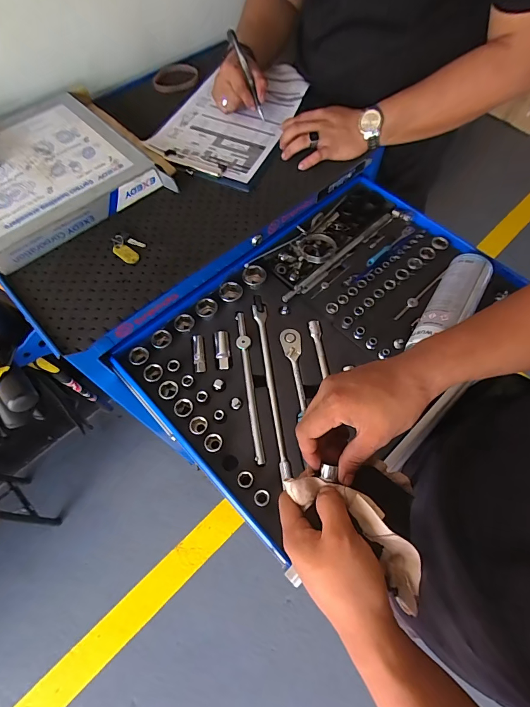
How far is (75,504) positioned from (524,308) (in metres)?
1.451

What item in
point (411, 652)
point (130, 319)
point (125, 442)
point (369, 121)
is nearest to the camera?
point (411, 652)

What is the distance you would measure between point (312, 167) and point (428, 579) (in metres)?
0.637

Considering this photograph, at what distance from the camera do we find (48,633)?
1.098 m

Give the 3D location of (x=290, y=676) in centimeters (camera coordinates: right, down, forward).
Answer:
(8.0, 98.8, 105.0)

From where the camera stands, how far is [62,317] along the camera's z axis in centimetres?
49.0

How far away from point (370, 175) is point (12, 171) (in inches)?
24.56

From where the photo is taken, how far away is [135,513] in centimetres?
127.6

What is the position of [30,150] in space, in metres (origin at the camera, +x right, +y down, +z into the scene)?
(-0.373, -0.323, 0.588)

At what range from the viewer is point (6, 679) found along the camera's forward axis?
3.432 ft

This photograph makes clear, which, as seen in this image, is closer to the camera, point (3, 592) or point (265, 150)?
point (265, 150)

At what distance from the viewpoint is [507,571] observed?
0.243 meters

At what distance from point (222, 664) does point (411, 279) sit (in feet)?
4.092

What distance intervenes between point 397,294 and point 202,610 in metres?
1.150

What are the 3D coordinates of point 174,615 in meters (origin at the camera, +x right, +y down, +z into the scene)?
(-0.288, 0.838, 1.114)

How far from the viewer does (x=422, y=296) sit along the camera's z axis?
0.592 m

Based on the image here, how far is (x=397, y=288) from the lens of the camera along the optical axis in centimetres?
59.9

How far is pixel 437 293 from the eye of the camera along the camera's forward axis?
53.4cm

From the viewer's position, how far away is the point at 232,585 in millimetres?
1152

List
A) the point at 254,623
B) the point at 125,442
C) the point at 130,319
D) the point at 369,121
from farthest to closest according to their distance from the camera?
1. the point at 125,442
2. the point at 254,623
3. the point at 369,121
4. the point at 130,319

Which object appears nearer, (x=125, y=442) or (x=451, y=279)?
(x=451, y=279)

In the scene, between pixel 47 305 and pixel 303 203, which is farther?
pixel 303 203

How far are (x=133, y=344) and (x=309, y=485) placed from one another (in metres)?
0.352
